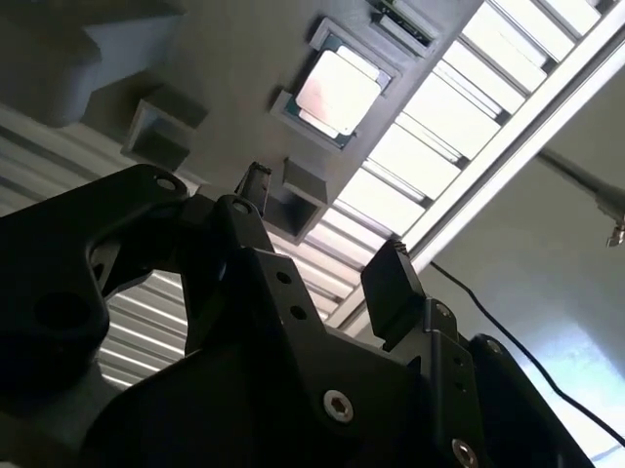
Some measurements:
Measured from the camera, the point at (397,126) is 27.0 centimetres away.
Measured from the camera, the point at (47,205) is 7.7 centimetres away.
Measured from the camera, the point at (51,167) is 28.0 centimetres away.
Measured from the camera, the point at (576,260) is 62.3 centimetres away.
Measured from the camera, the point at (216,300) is 9.4 centimetres away.
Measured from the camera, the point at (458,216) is 30.8 centimetres away.
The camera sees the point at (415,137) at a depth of 27.5 centimetres.
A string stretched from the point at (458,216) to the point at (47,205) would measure 28.7 centimetres.
